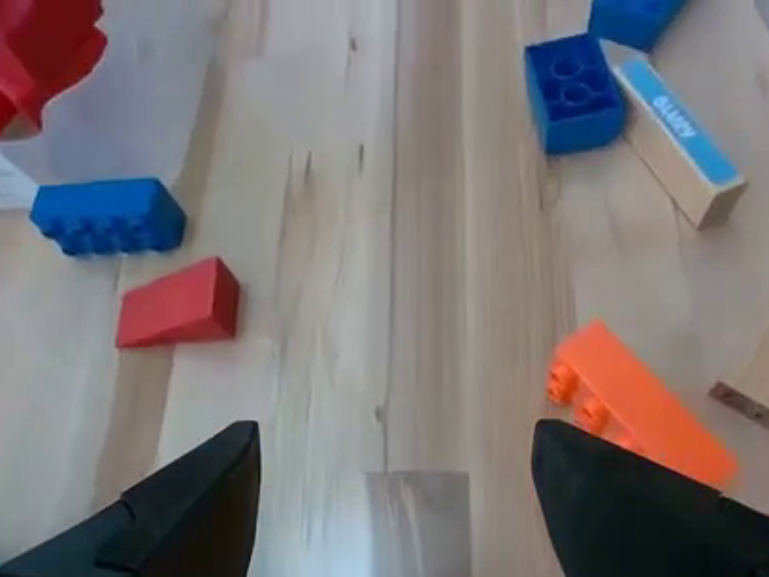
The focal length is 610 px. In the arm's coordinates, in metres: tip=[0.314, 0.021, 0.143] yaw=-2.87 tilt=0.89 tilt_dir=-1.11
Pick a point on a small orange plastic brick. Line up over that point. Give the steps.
Small orange plastic brick: pixel (666, 436)
Spot straight below the gripper: (453, 575)
Error right in the image ≈ 0.074 m
Error up in the image ≈ 0.033 m
Image right, in the arm's axes = (cos(yaw), sin(yaw)) = (cos(-2.87), sin(-2.87)) = (-0.963, -0.268)
Image up, in the arm's axes = (-sin(yaw), cos(yaw)) = (0.268, -0.963)
Move = error right × image right + error up × image up = 0.074 × (-0.963, -0.268) + 0.033 × (0.268, -0.963) = (-0.062, -0.052) m
Goal = tip + move = (0.314, 0.021) + (-0.062, -0.052) = (0.252, -0.031) m
Length of the move = √((-0.062)² + (-0.052)²) = 0.081 m
Lined up to begin with (within 0.02 m)? 0.081 ≥ 0.02, so no
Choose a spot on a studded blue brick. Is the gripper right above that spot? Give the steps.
Studded blue brick: pixel (104, 217)
Spot straight below the gripper: (453, 575)
Error right in the image ≈ -0.142 m
Error up in the image ≈ 0.154 m
Image right, in the arm's axes = (cos(yaw), sin(yaw)) = (cos(-2.87), sin(-2.87)) = (-0.963, -0.268)
Image up, in the arm's axes = (-sin(yaw), cos(yaw)) = (0.268, -0.963)
Move = error right × image right + error up × image up = -0.142 × (-0.963, -0.268) + 0.154 × (0.268, -0.963) = (0.178, -0.110) m
Goal = tip + move = (0.314, 0.021) + (0.178, -0.110) = (0.492, -0.089) m
Length of the move = √(0.178² + (-0.110)²) = 0.209 m
Lined up (within 0.02 m)? 0.209 ≥ 0.02, so no
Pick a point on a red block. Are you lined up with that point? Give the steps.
Red block: pixel (179, 310)
Spot straight below the gripper: (453, 575)
Error right in the image ≈ -0.106 m
Error up in the image ≈ 0.108 m
Image right, in the arm's axes = (cos(yaw), sin(yaw)) = (cos(-2.87), sin(-2.87)) = (-0.963, -0.268)
Image up, in the arm's axes = (-sin(yaw), cos(yaw)) = (0.268, -0.963)
Move = error right × image right + error up × image up = -0.106 × (-0.963, -0.268) + 0.108 × (0.268, -0.963) = (0.131, -0.076) m
Goal = tip + move = (0.314, 0.021) + (0.131, -0.076) = (0.445, -0.055) m
Length of the move = √(0.131² + (-0.076)²) = 0.151 m
Lined up (within 0.02 m)? 0.151 ≥ 0.02, so no
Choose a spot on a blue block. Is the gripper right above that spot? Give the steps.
Blue block: pixel (579, 106)
Spot straight below the gripper: (453, 575)
Error right in the image ≈ 0.074 m
Error up in the image ≈ 0.182 m
Image right, in the arm's axes = (cos(yaw), sin(yaw)) = (cos(-2.87), sin(-2.87)) = (-0.963, -0.268)
Image up, in the arm's axes = (-sin(yaw), cos(yaw)) = (0.268, -0.963)
Move = error right × image right + error up × image up = 0.074 × (-0.963, -0.268) + 0.182 × (0.268, -0.963) = (-0.022, -0.195) m
Goal = tip + move = (0.314, 0.021) + (-0.022, -0.195) = (0.292, -0.174) m
Length of the move = √((-0.022)² + (-0.195)²) = 0.196 m
Lined up (within 0.02 m)? 0.196 ≥ 0.02, so no
